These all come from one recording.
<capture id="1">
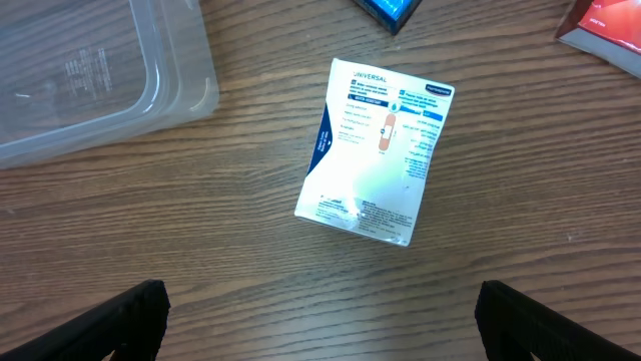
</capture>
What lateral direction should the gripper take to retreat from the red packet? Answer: left
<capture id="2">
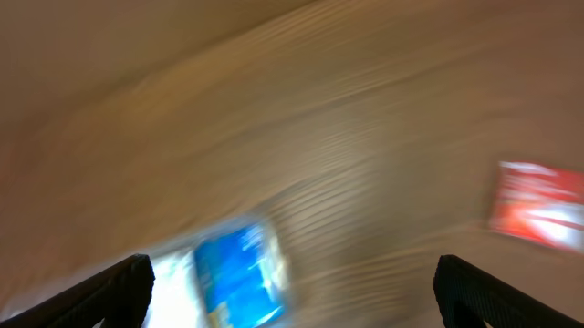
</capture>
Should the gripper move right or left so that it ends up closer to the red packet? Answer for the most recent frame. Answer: right
